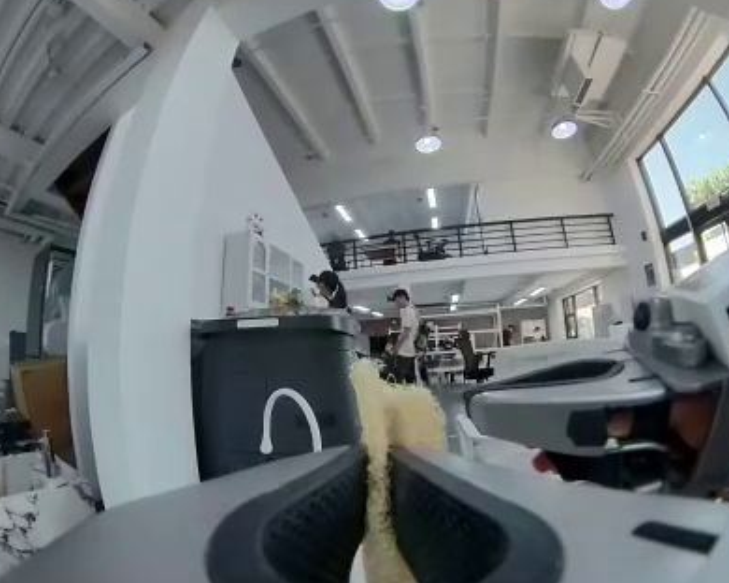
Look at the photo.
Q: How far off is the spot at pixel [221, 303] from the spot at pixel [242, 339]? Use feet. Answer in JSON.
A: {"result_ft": 5.1}
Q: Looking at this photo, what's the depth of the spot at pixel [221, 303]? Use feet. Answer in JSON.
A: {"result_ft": 7.2}
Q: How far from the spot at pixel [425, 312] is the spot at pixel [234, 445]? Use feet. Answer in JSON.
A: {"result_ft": 20.1}
